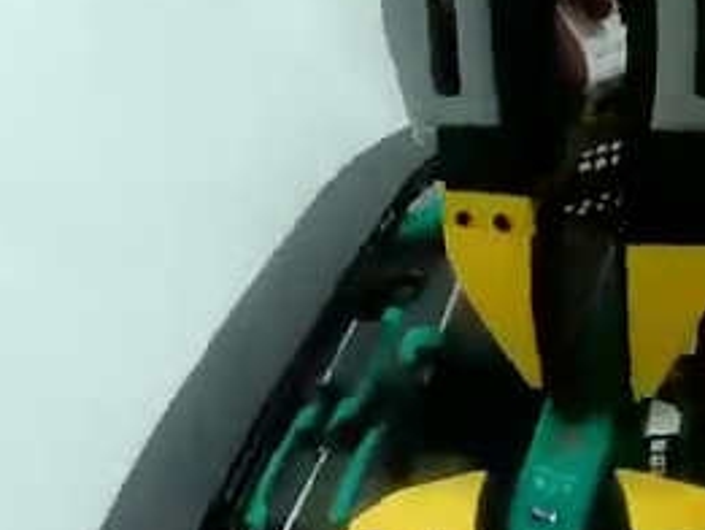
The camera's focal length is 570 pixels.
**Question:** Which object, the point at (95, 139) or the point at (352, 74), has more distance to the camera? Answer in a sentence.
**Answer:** Depth comparison of the point at (95, 139) and the point at (352, 74): the farther is the point at (352, 74).

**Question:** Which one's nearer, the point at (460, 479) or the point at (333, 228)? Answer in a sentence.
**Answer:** When the point at (460, 479) and the point at (333, 228) are compared by distance to the camera, the closer is the point at (460, 479).

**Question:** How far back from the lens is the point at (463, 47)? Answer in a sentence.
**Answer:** Seen from the camera, the point at (463, 47) lies at a depth of 4.3 inches.

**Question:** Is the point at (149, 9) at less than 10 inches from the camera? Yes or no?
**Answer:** no

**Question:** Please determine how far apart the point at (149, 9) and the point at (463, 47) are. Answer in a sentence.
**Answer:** Measured point to point, the point at (149, 9) and the point at (463, 47) are 21.2 inches apart.

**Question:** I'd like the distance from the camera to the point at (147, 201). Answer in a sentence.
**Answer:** The point at (147, 201) appears at a camera distance of 20.5 inches.

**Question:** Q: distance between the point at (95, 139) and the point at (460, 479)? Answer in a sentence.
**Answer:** A string stretched from the point at (95, 139) to the point at (460, 479) would measure 19.3 inches.

